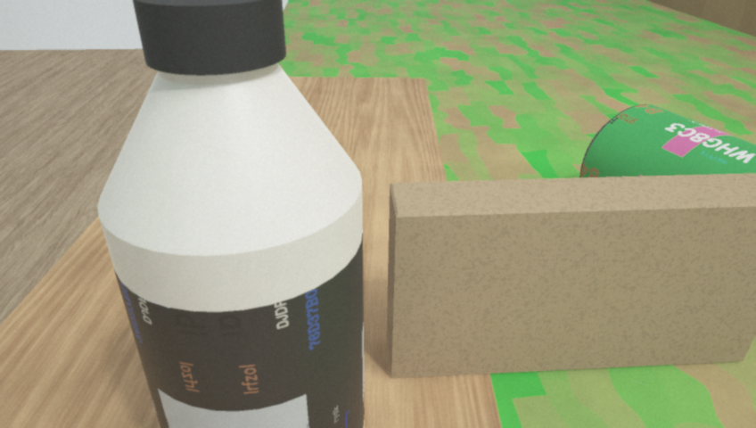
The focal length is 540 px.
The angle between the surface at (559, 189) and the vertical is 90°.
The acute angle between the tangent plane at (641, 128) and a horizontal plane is 31°.
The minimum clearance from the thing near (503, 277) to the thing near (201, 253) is 2.0 centimetres.
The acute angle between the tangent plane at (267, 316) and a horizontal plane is 90°.
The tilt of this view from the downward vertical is 60°.
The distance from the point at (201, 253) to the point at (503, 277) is 11.6 centimetres.
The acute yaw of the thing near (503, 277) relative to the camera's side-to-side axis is 4°.
